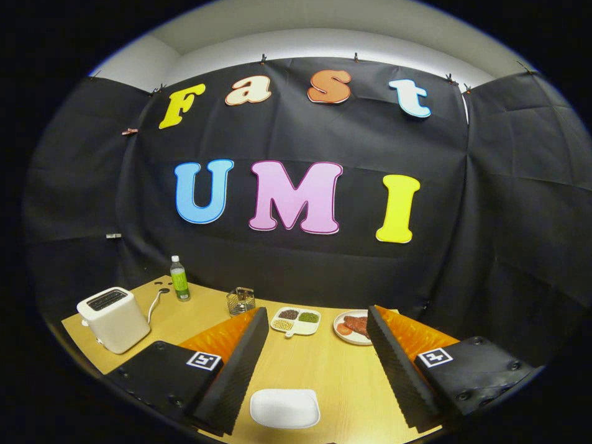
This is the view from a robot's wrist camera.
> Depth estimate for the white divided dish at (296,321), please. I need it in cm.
It's roughly 58.8 cm from the lens.
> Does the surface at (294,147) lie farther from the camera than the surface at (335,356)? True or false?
true
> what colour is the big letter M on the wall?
Pinkish purple
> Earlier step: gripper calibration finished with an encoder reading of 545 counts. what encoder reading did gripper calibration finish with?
It finished with a reading of 545 counts.
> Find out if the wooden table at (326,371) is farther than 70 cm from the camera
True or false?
false
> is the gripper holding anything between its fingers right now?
No, nothing is held between the fingers.
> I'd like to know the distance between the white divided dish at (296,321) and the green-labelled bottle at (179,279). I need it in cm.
Just about 48.0 cm.
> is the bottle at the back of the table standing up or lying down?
The bottle is standing upright.
